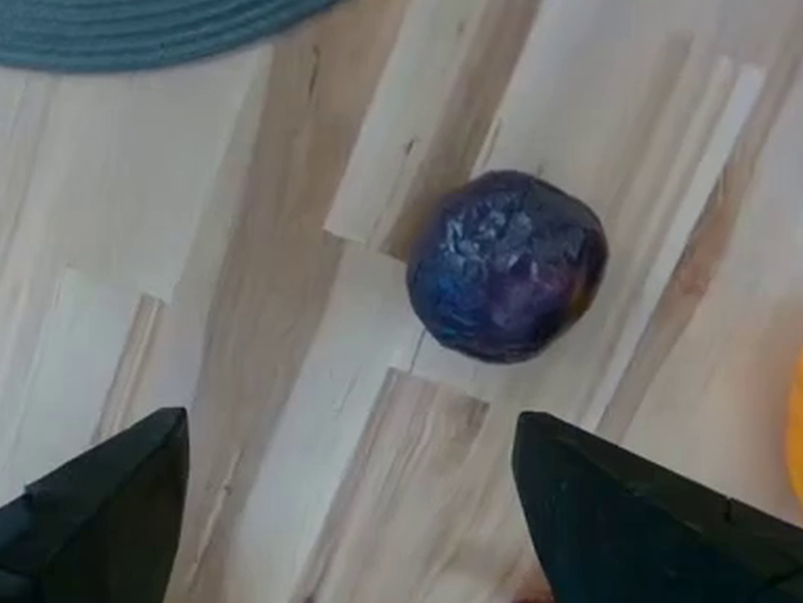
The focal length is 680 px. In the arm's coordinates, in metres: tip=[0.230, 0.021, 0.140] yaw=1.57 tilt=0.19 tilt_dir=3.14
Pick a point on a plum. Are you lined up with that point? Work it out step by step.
Plum: pixel (507, 265)
Spot straight below the gripper: (331, 312)
Gap right in the image: about 0.052 m
Gap up in the image: about 0.021 m
Image right, in the arm's axes = (cos(yaw), sin(yaw)) = (cos(1.57), sin(1.57)) = (0.001, 1.000)
Image up, in the arm's axes = (-sin(yaw), cos(yaw)) = (-1.000, 0.001)
Move = gap right * image right + gap up * image up = 0.052 * (0.001, 1.000) + 0.021 * (-1.000, 0.001) = (-0.021, 0.052) m
Target = tip + move = (0.230, 0.021) + (-0.021, 0.052) = (0.209, 0.073) m
Distance to move = sqrt((-0.021)^2 + 0.052^2) = 0.056 m
Lined up (within 0.02 m)? 0.056 >= 0.02, so no
